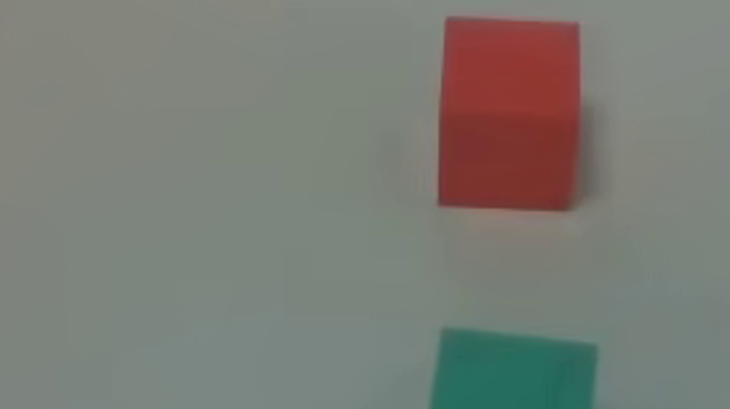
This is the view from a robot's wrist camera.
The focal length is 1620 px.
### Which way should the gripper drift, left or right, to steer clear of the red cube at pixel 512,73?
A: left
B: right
A

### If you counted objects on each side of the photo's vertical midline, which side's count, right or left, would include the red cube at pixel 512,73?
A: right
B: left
A

